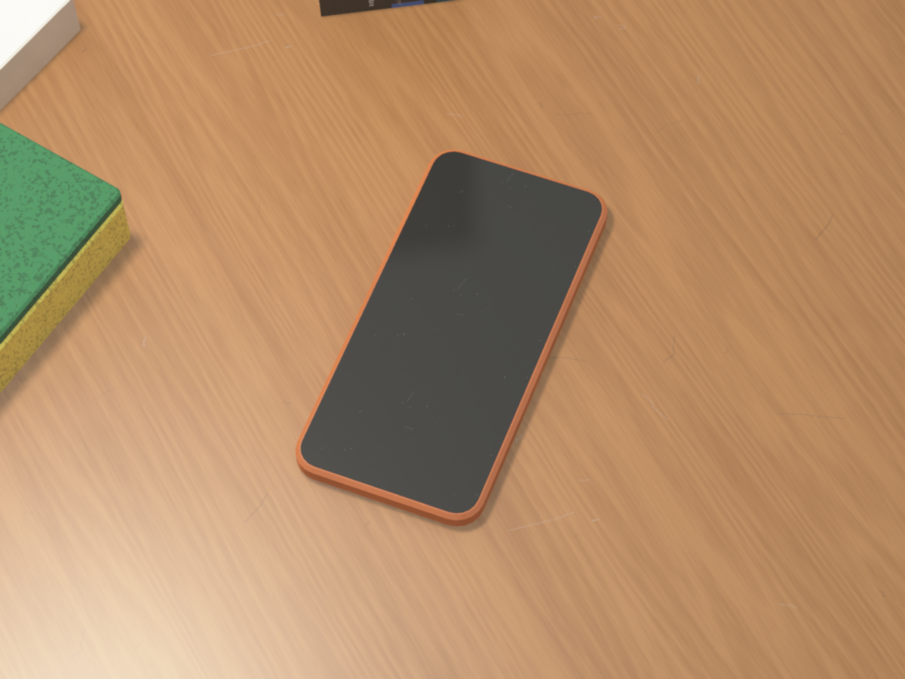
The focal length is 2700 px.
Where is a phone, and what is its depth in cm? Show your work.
Pixel: (452, 338)
Opposite edges: (365, 297), (542, 373)
Span in pixels = √((542 − 365)² + (373 − 297)²) = 193 px
Real span ≈ 7.5 cm
Depth = focal length × real span ÷ span in pixels = 2700 × 7.5 ÷ 193 = 104.9 cm
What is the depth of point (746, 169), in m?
1.063
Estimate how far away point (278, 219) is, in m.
1.057
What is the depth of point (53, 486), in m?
0.999
